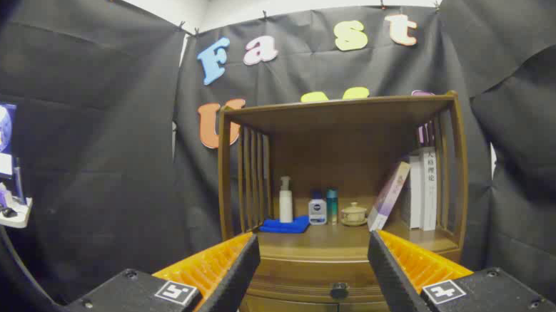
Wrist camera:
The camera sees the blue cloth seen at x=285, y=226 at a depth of 0.665 m.
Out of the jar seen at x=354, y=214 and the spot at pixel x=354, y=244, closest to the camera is the spot at pixel x=354, y=244.
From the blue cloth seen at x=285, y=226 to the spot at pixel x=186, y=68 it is 1.295 m.
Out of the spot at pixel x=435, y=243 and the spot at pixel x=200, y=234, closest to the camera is the spot at pixel x=435, y=243.
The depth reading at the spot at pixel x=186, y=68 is 1.340 m.
